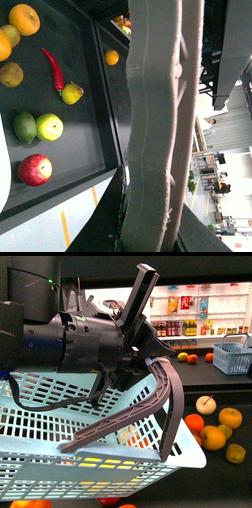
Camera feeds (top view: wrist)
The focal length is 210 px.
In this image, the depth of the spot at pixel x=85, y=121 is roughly 849 mm.
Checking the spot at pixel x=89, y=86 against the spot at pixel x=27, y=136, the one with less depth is the spot at pixel x=27, y=136.
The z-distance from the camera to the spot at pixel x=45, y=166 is 514 mm.
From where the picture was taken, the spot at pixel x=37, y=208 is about 478 mm away.
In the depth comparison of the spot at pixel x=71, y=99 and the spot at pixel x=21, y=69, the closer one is the spot at pixel x=21, y=69.
